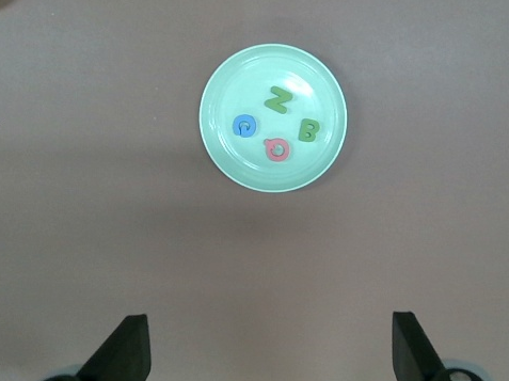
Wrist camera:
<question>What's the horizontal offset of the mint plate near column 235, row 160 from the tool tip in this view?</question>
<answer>Probably 7.4 cm left.</answer>
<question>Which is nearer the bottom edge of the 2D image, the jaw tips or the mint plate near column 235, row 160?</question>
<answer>The jaw tips are nearer the bottom of the 2D image than the mint plate near column 235, row 160.</answer>
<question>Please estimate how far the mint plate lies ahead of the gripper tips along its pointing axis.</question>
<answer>The mint plate: 42.4 cm.</answer>
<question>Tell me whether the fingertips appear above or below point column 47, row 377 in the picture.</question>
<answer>The fingertips appear above point column 47, row 377 in the picture.</answer>
